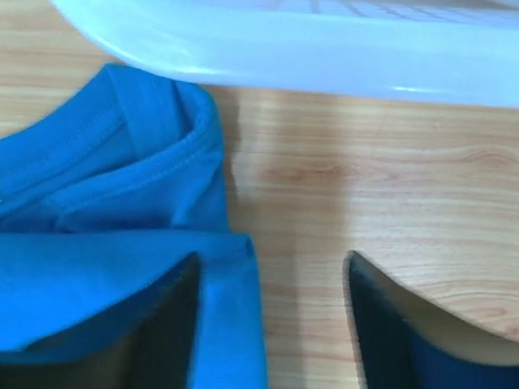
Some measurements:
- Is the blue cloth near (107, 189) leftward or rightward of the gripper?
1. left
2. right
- 1. left
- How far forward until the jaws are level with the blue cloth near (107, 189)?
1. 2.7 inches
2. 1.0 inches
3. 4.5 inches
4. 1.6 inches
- 4. 1.6 inches
